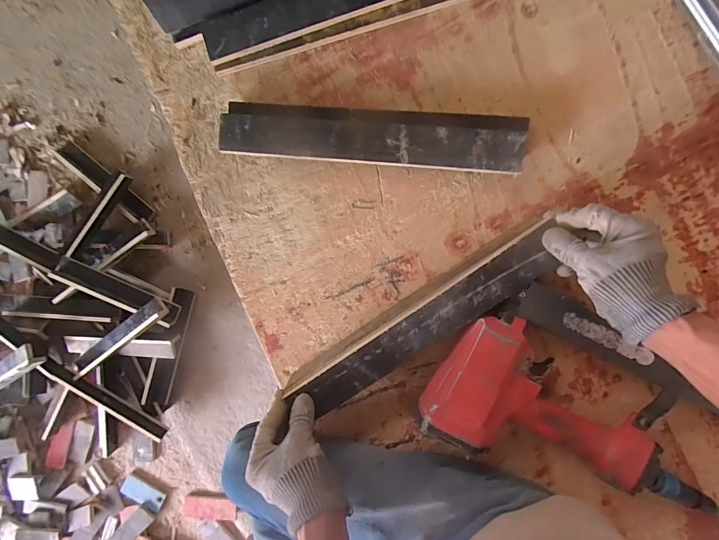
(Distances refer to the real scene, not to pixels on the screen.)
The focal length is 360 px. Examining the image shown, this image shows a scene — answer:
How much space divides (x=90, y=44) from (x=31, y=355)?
1.077 m

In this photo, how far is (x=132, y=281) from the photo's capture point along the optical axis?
119.0cm

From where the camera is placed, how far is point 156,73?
0.508 metres

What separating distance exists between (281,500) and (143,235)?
1.080 meters

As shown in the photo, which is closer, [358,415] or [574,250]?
[574,250]

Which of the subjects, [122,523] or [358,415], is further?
[122,523]

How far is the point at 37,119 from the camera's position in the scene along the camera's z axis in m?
1.294

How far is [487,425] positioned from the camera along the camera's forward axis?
0.407 meters

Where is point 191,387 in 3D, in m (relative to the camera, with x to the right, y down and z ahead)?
(-0.587, 0.410, 1.263)

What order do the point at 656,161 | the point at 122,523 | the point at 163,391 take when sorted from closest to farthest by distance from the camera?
the point at 656,161 → the point at 163,391 → the point at 122,523

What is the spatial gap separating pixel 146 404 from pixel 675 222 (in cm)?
144.0

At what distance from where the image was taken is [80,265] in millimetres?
1178

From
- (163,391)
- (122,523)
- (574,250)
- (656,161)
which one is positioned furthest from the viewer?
(122,523)

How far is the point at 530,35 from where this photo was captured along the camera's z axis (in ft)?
1.421

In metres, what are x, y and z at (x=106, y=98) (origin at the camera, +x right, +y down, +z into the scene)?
(-0.883, -0.596, 1.258)

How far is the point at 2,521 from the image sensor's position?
1.368 meters

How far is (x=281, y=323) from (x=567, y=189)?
40.8 cm

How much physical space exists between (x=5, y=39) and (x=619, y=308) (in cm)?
200.4

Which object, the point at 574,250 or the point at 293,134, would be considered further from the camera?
the point at 293,134

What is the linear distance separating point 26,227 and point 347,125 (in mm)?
1462

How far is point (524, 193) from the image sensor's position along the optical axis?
1.471 feet

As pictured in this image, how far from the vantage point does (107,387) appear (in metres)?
1.219

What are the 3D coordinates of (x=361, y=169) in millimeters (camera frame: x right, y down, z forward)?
(3, -131, 471)
